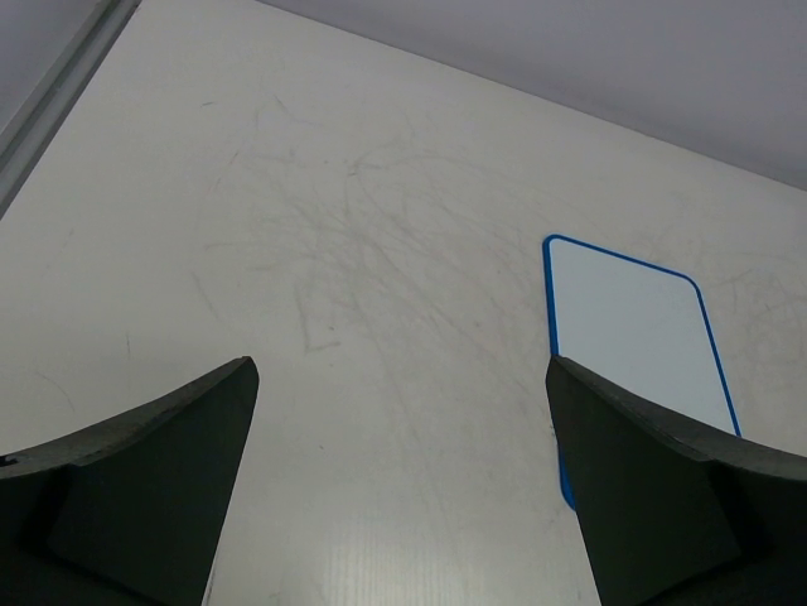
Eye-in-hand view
Q1. How much reach is still needed along the approach axis to get level with the whiteboard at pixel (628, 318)?
A1. ~24.2 cm

Q2. Tell me whether the whiteboard is left or right of the end effector.
A2. Right

